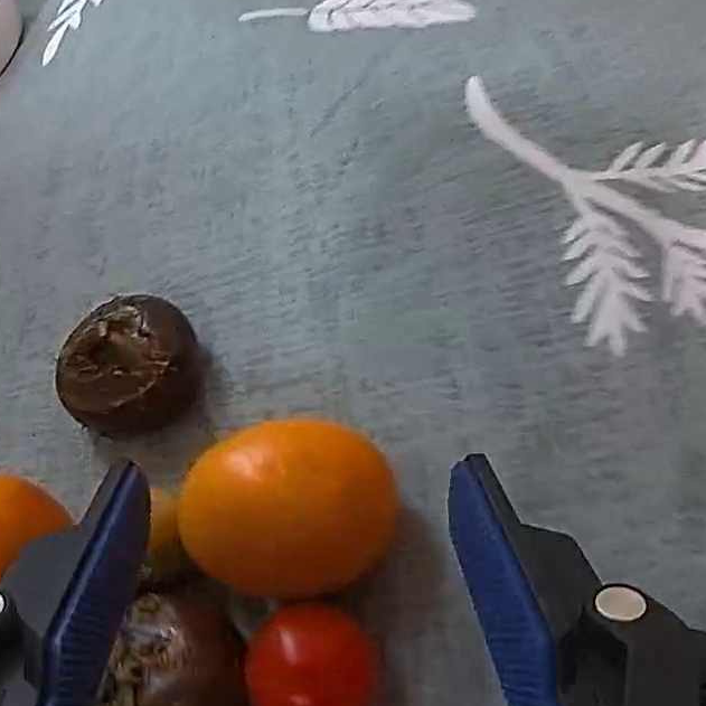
If a depth map placed the red tomato at (308, 665) at the distance where the dark brown round fruit at (128, 367) really is, would the mapped distance for the red tomato at (308, 665) be too low or too high?
too high

A curtain drawn sideways across the camera's view hides the orange at (290, 508) sooner than the dark brown round fruit at (128, 367). Was it drawn from the left or right?
right

If the robot finishes with the red tomato at (308, 665) and moves on to the dark brown round fruit at (128, 367), is its sideways motion in the image to the left or right?
left

Which direction should the red tomato at (308, 665) be pushed, toward the camera or away from the camera, so it ends up the same distance from the lens as the dark brown round fruit at (128, 367)?
away from the camera

